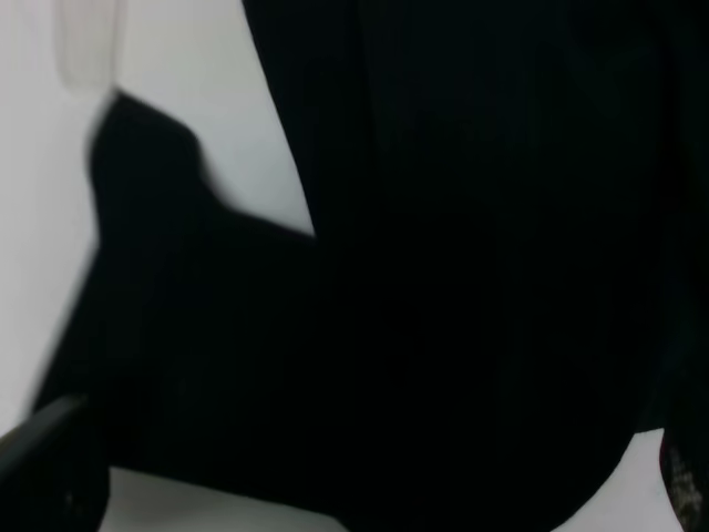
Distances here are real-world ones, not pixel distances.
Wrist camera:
Question: Quick check: how far is the point at column 49, row 263 from the point at column 37, row 252?
Answer: 0.4 centimetres

Question: Depth reading at the point at column 19, row 313?
Answer: 15.6 centimetres

Question: Find the depth of the point at column 32, row 243.
Answer: 15.5 centimetres

Question: How much distance separates the camera from the point at column 41, row 259?
Answer: 15.5 centimetres

